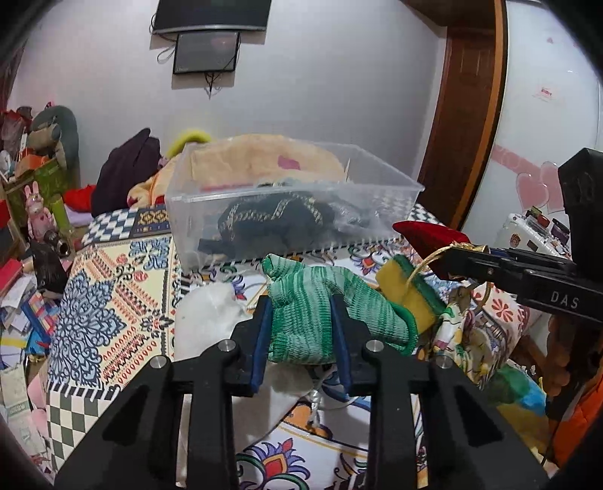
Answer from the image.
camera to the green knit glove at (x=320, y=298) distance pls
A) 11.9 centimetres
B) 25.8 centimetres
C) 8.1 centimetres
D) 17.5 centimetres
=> A
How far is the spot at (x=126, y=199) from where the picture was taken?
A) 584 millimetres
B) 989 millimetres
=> A
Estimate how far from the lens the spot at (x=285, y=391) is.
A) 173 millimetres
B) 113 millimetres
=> B
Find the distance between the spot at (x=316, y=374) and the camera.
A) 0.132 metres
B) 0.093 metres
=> A
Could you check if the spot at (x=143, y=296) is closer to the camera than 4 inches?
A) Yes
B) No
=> B
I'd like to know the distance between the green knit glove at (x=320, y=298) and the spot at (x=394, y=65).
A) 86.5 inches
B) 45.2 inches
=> A
